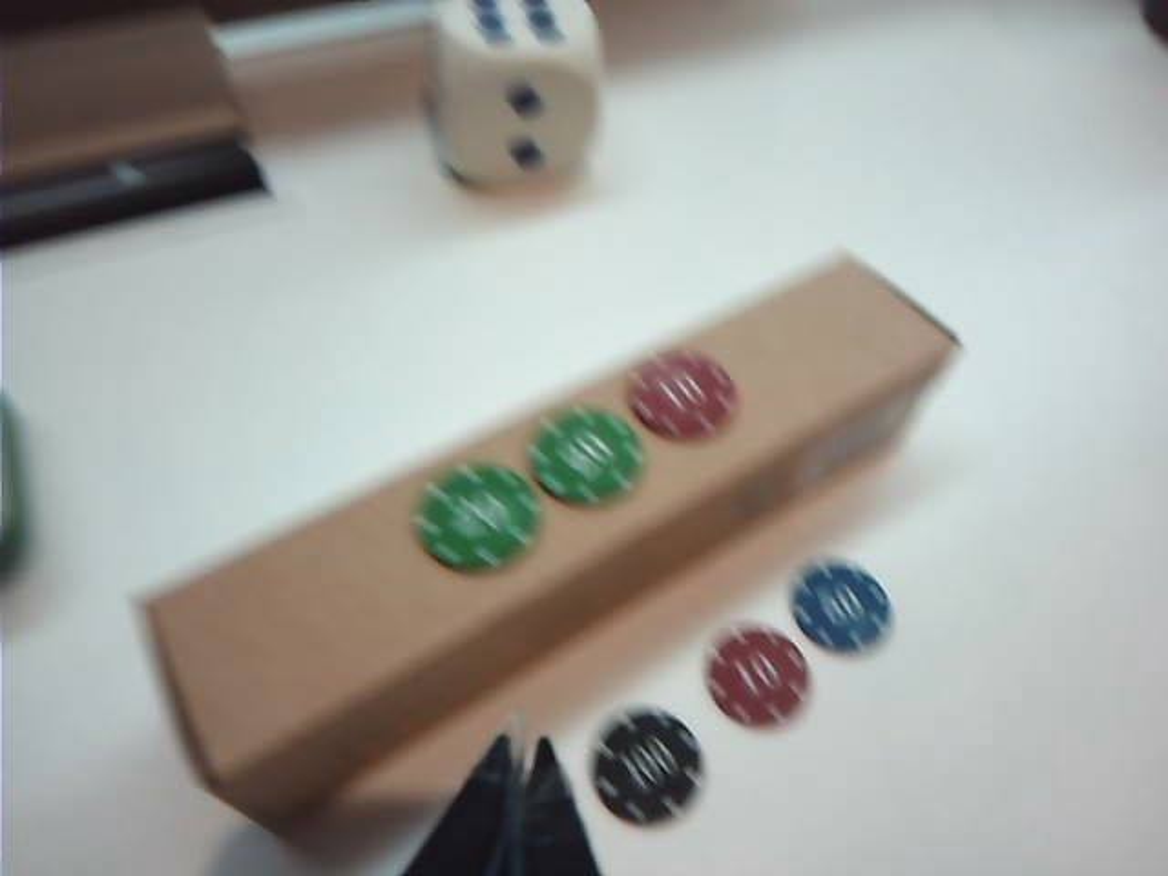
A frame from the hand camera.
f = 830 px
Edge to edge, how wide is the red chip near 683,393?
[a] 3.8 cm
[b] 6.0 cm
[a]
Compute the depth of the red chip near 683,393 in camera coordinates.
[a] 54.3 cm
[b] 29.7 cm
[b]
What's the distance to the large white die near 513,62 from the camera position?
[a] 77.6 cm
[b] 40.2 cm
[b]
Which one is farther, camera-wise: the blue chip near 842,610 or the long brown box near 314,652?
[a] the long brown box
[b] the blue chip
[b]
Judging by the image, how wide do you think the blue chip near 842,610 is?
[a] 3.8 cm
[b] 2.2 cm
[a]
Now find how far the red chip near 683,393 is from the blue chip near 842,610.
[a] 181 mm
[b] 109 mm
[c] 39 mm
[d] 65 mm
[b]
